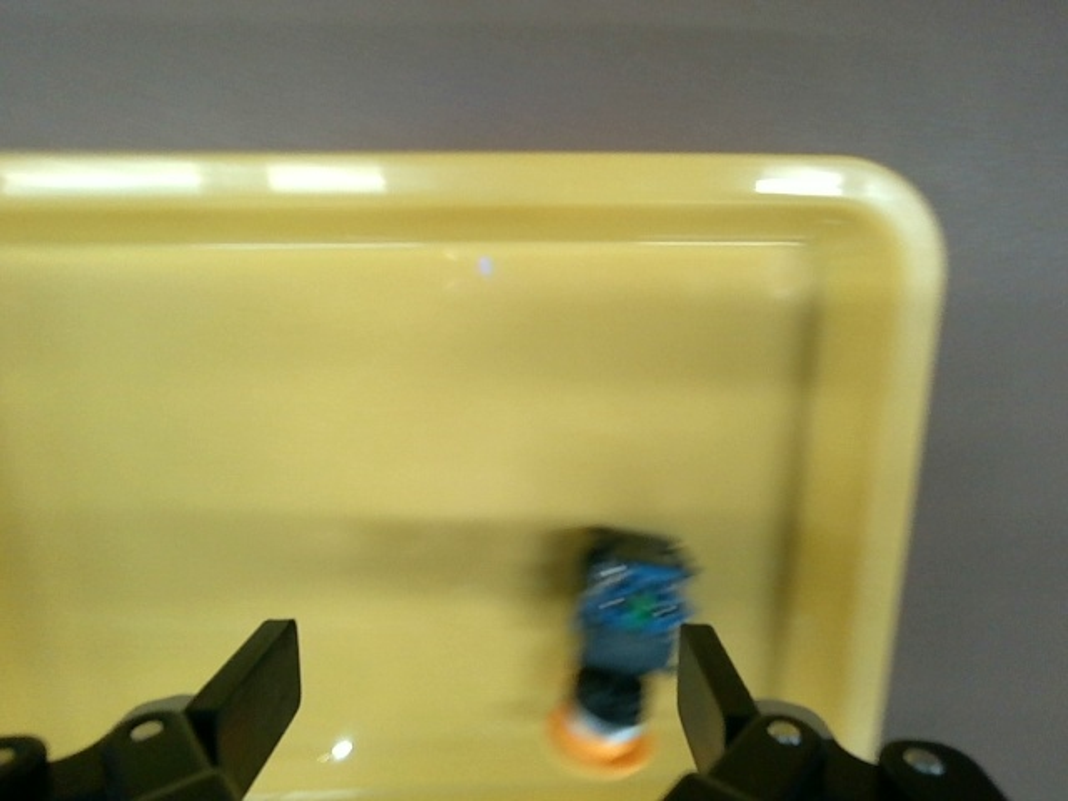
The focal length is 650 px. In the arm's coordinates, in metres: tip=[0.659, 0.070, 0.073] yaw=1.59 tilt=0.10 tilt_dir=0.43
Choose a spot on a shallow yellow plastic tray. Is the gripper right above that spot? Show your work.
Shallow yellow plastic tray: at (336, 392)
Going straight down, the gripper lands at: (498, 524)
Offset right in the picture ≈ -0.054 m
Offset up in the picture ≈ 0.051 m
Picture right, in the arm's axes = (cos(yaw), sin(yaw)) = (cos(1.59), sin(1.59)) = (-0.019, 1.000)
Picture up, in the arm's axes = (-sin(yaw), cos(yaw)) = (-1.000, -0.019)
Move = offset right × picture right + offset up × picture up = -0.054 × (-0.019, 1.000) + 0.051 × (-1.000, -0.019) = (-0.050, -0.055) m
New position = tip + move = (0.659, 0.070) + (-0.050, -0.055) = (0.609, 0.015) m
Distance to move = √((-0.050)² + (-0.055)²) = 0.074 m
Lined up (within 0.02 m)? 0.074 ≥ 0.02, so no
